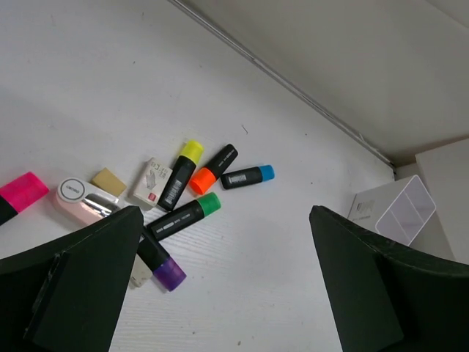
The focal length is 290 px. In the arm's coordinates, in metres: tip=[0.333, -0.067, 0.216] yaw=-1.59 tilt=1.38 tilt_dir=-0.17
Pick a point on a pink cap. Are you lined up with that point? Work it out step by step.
Pink cap: pixel (26, 190)
Where the gripper would land if it went straight down: (107, 262)
Gap right in the picture: about -0.086 m
Gap up in the picture: about 0.052 m
Picture right, in the arm's axes = (cos(yaw), sin(yaw)) = (cos(-1.59), sin(-1.59)) = (-0.019, -1.000)
Picture up, in the arm's axes = (-sin(yaw), cos(yaw)) = (1.000, -0.019)
Move = gap right * picture right + gap up * picture up = -0.086 * (-0.019, -1.000) + 0.052 * (1.000, -0.019) = (0.054, 0.085) m
Target = tip + move = (0.333, -0.067) + (0.054, 0.085) = (0.387, 0.018) m
Distance to move = sqrt(0.054^2 + 0.085^2) = 0.101 m
Lined up (within 0.02 m)? 0.101 >= 0.02, so no
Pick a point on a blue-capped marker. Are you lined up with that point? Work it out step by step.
Blue-capped marker: pixel (259, 174)
Where the gripper would land if it went straight down: (107, 262)
Gap right in the picture: about 0.204 m
Gap up in the picture: about 0.155 m
Picture right, in the arm's axes = (cos(yaw), sin(yaw)) = (cos(-1.59), sin(-1.59)) = (-0.019, -1.000)
Picture up, in the arm's axes = (-sin(yaw), cos(yaw)) = (1.000, -0.019)
Move = gap right * picture right + gap up * picture up = 0.204 * (-0.019, -1.000) + 0.155 * (1.000, -0.019) = (0.151, -0.207) m
Target = tip + move = (0.333, -0.067) + (0.151, -0.207) = (0.484, -0.274) m
Distance to move = sqrt(0.151^2 + (-0.207)^2) = 0.256 m
Lined up (within 0.02 m)? 0.256 >= 0.02, so no
